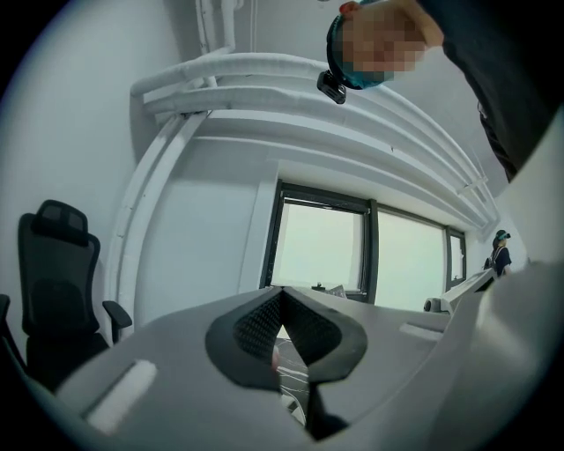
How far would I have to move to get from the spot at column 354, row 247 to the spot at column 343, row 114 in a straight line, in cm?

107.3 cm

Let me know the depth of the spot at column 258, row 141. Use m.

0.923 m

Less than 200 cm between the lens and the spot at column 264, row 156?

yes

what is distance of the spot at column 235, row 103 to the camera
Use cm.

62.7 cm

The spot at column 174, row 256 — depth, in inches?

25.8 in

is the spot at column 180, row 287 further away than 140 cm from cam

no

